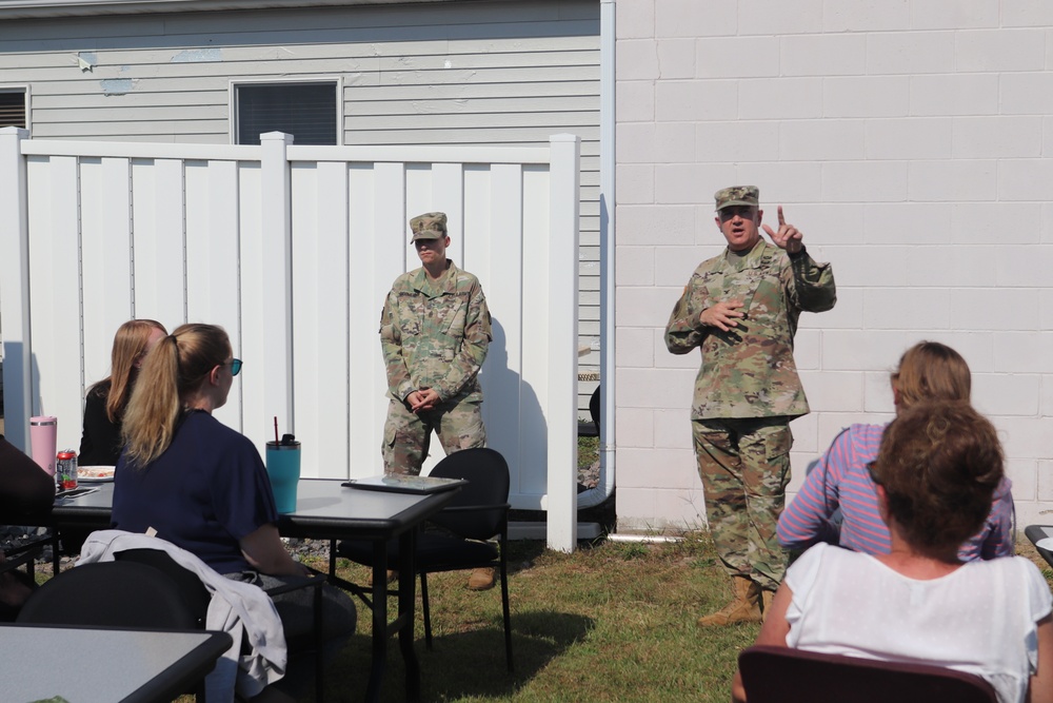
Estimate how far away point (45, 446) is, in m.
4.195
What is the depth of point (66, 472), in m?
4.113
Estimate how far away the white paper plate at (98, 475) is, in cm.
434.4
